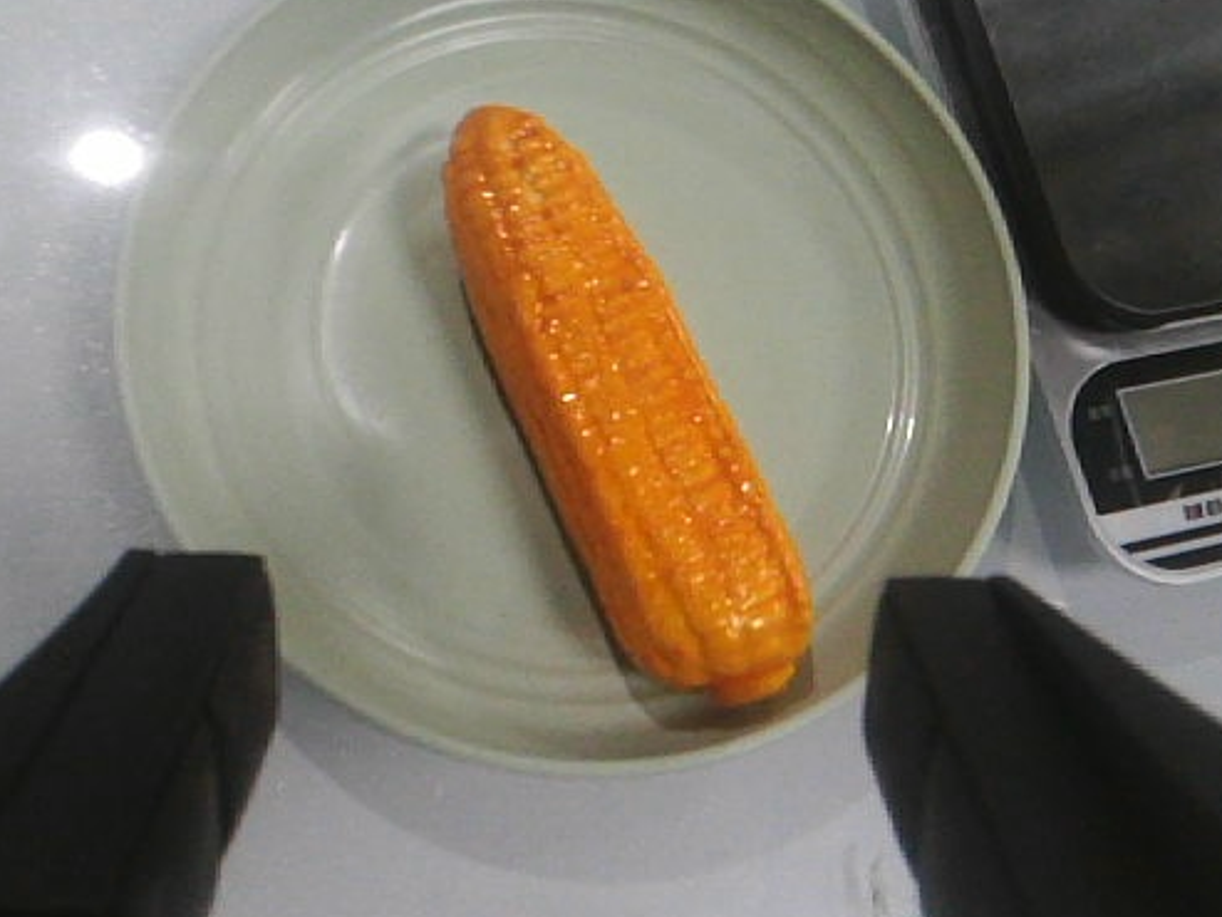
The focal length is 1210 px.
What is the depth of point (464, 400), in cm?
27.5
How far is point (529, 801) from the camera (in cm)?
25.7
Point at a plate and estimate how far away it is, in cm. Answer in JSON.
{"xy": [323, 429], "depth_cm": 26.6}
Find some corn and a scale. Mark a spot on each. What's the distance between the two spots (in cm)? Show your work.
Corn: pixel (670, 519), depth ~ 23.3 cm
Scale: pixel (1138, 3), depth ~ 30.2 cm
Offset across the image ~ 16.9 cm
Depth offset = 30.2 - 23.3 = 6.9 cm
Straight-line distance = sqrt(offset across the image**2 + depth offset**2) = sqrt(16.9**2 + 6.9**2) = 18.3 cm
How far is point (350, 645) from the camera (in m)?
0.242
